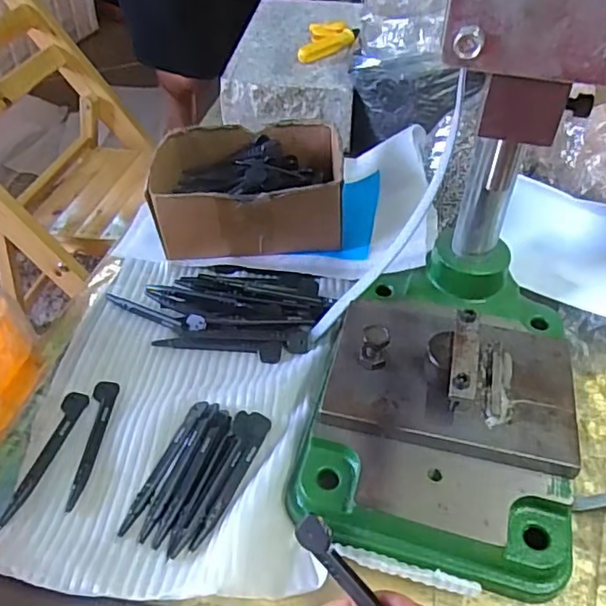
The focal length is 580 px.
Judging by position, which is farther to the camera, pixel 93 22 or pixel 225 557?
pixel 93 22

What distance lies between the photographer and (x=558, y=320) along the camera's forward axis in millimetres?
434

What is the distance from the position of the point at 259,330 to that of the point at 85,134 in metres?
0.801

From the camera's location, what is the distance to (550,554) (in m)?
0.316

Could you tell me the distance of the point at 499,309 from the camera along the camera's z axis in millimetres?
434

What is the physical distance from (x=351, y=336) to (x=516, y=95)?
0.198m

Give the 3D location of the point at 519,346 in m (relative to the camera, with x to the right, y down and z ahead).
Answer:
(0.143, 0.029, 0.381)

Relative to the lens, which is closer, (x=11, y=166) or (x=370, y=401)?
(x=370, y=401)

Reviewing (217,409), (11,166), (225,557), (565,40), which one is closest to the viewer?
(565,40)

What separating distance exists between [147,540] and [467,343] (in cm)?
22.2

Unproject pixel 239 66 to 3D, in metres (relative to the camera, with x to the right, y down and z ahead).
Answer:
(-0.067, -0.249, 0.606)

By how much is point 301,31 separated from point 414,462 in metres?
0.522

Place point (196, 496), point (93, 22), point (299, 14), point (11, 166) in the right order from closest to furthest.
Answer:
point (196, 496)
point (299, 14)
point (11, 166)
point (93, 22)

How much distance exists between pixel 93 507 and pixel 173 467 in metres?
0.052

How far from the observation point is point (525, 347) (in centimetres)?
38.0

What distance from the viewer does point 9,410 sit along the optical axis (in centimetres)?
42.3

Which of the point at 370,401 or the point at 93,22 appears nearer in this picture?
the point at 370,401

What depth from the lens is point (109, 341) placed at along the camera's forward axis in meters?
0.442

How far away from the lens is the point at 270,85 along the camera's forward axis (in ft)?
1.905

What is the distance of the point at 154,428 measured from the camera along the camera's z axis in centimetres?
38.8

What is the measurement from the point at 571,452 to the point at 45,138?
5.116ft

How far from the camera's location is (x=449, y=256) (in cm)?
43.5

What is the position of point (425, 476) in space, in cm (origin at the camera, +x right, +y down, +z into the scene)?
(7.0, 9.9, 33.0)
